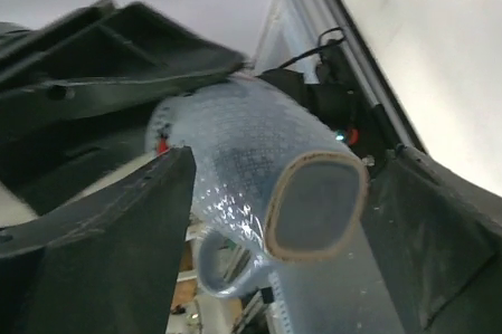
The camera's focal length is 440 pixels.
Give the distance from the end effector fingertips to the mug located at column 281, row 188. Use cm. around 1.2 cm
